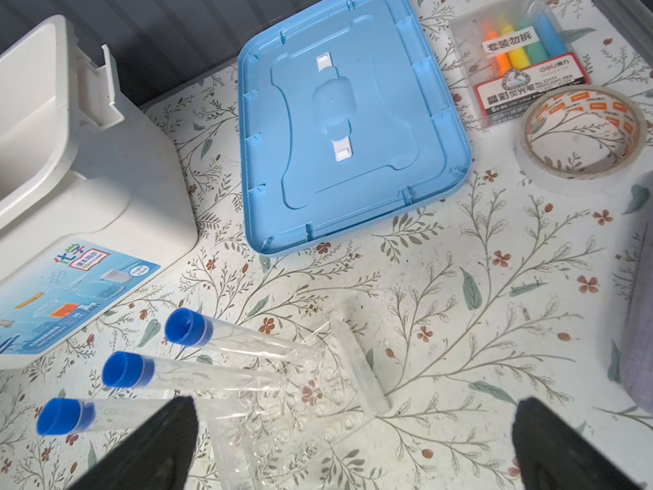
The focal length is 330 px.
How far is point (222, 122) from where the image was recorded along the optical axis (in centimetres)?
47.3

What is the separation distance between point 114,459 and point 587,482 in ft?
0.318

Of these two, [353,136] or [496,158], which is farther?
[353,136]

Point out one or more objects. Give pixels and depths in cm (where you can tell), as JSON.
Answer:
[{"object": "orange-printed core", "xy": [629, 125], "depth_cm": 24.7}, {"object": "clear tube rack", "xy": [309, 426]}]

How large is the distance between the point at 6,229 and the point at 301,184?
0.240 metres

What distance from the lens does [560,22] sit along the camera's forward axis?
0.316 metres

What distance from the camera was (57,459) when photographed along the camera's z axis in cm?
38.7

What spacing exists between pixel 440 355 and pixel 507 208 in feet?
0.435

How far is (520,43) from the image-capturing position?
0.307 metres

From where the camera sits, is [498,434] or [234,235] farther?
[234,235]

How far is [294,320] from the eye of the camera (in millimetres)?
329

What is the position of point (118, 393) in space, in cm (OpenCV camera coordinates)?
(-21.9, 14.6, 38.4)

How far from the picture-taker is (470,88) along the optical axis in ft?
1.090

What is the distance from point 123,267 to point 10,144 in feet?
0.727

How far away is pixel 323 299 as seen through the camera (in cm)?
32.4

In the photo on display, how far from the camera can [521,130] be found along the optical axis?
272 mm

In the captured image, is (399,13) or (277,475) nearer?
(277,475)

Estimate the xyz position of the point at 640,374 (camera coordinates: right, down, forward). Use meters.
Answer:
(0.188, 0.072, 0.187)
